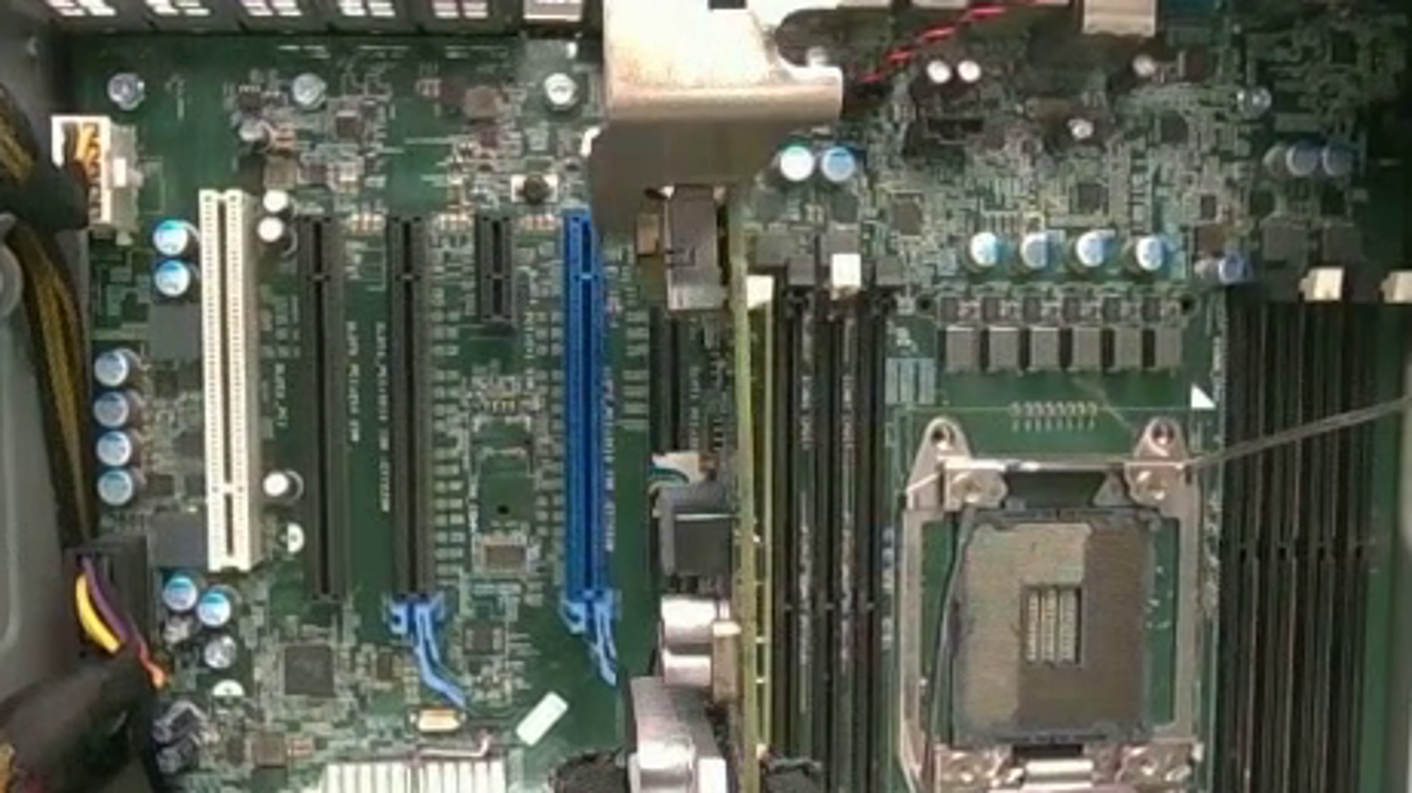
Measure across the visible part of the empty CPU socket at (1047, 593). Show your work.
Physical size ≈ 8.1 cm
Opposite edges: (1047, 454), (1047, 785)
Size in pixels = 785 − 454 = 331 px
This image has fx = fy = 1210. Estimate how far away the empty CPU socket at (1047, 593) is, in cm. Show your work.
Distance = focal length × physical size ÷ size in pixels = 1210 × 8.1 ÷ 331 = 29.6 cm
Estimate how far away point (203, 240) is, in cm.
26.7
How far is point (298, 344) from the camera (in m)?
0.280
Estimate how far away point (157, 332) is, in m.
0.277
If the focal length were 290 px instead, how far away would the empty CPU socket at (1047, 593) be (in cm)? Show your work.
Distance = focal length × physical size ÷ size in pixels = 290 × 8.1 ÷ 331 = 7.1 cm
